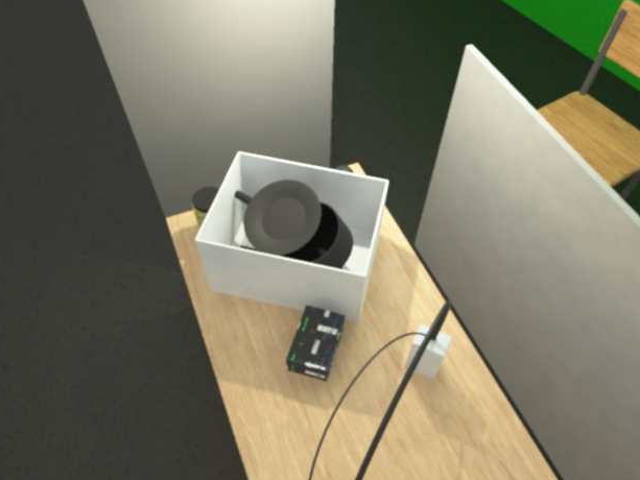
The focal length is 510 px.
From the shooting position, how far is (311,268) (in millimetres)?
1165

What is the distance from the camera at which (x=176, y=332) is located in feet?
6.48

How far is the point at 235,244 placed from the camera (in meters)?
1.46

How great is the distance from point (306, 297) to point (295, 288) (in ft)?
0.14

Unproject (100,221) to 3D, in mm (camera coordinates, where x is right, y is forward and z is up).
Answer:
(-960, 2300, 79)

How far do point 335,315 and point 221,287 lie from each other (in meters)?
0.31

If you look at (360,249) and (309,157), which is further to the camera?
(309,157)

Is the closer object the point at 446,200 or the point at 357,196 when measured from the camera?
the point at 357,196

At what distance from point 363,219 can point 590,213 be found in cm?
57.4

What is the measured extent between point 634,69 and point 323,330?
1600 mm

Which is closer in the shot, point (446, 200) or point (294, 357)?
point (294, 357)

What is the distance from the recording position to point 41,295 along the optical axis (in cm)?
207.1

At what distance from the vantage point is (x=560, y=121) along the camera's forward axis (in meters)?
2.03

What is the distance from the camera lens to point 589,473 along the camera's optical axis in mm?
1502

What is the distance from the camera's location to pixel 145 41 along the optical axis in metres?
1.36

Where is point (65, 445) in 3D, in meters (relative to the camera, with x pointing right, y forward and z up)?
(-0.850, 1.722, -0.685)

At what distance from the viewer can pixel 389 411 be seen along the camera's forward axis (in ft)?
2.84
